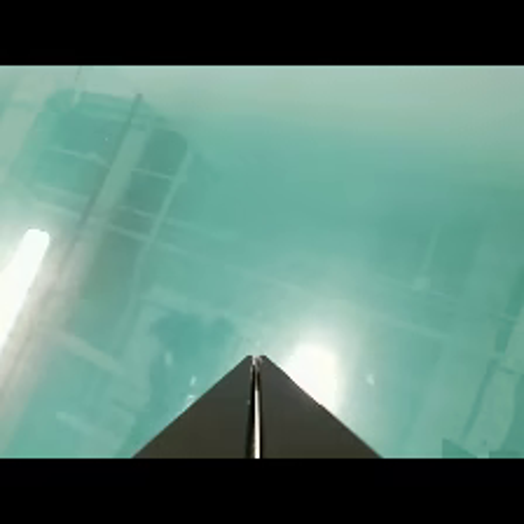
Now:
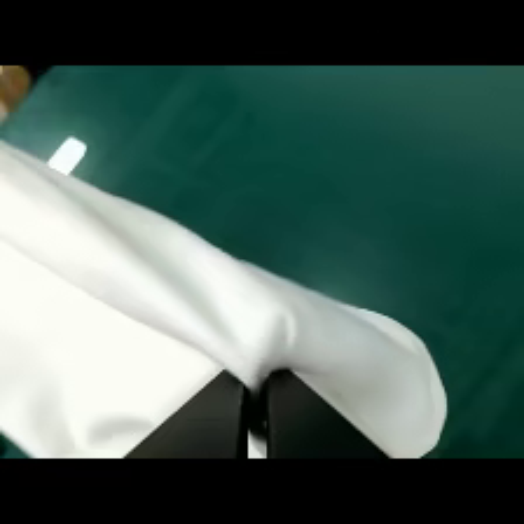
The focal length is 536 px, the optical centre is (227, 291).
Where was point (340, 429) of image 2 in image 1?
on the gripper
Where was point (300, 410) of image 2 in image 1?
on the gripper
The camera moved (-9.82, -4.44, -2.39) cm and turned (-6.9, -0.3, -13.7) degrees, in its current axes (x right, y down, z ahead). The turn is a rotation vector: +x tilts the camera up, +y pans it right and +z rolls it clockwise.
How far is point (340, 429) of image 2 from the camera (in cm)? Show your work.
Match in image 1: it moves with the camera, so can't triangulate
Depth ~ 11.8 cm
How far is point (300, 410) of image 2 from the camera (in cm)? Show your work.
Match in image 1: it moves with the camera, so can't triangulate
Depth ~ 12.9 cm
